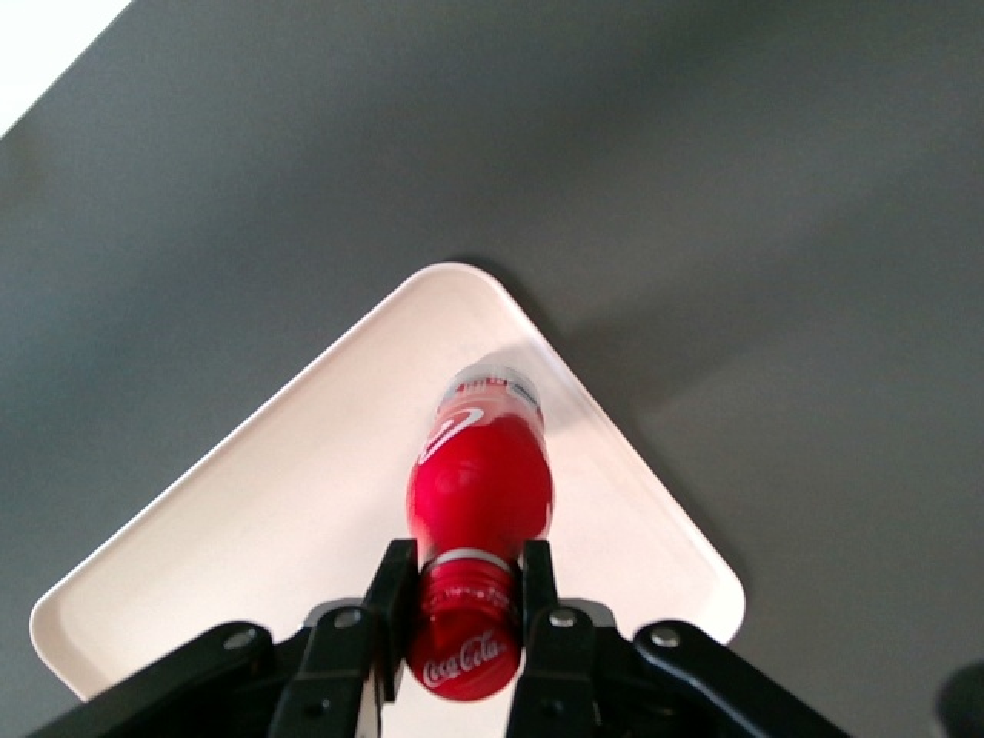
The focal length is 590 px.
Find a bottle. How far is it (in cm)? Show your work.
Location: (480, 491)
Edge pixels: (412, 532), (545, 532)
Span in pixels = 545 − 412 = 133 px
Real span ≈ 4.0 cm
Depth = focal length × real span ÷ span in pixels = 590 × 4.0 ÷ 133 = 17.7 cm
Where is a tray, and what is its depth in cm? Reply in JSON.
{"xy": [279, 526], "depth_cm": 34.1}
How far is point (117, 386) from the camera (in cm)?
33.6
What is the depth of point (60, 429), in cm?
34.4
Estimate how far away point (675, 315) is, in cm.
30.3
